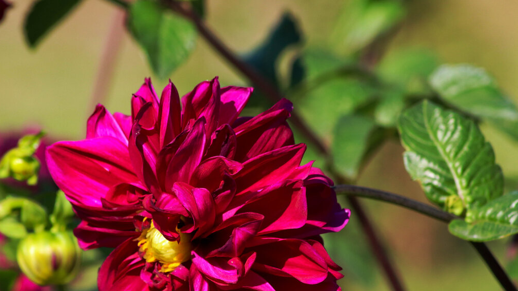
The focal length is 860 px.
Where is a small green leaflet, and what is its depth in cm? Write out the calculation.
Pixel: (450, 158)
Edge pixels: (409, 108), (485, 202)
Size in pixels = √((485 - 409)² + (202 - 108)²) = 121 px
Actual size ≈ 4.1 cm
Depth = focal length · actual size / size in pixels = 860 · 4.1 / 121 = 29.1 cm
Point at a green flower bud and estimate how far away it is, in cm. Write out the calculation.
Pixel: (49, 256)
Edge pixels: (16, 256), (80, 256)
Size in pixels = 80 - 16 = 64 px
Actual size ≈ 2.3 cm
Depth = focal length · actual size / size in pixels = 860 · 2.3 / 64 = 30.9 cm
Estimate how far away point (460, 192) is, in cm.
28.8
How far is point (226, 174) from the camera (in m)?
0.251
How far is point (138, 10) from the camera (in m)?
0.365
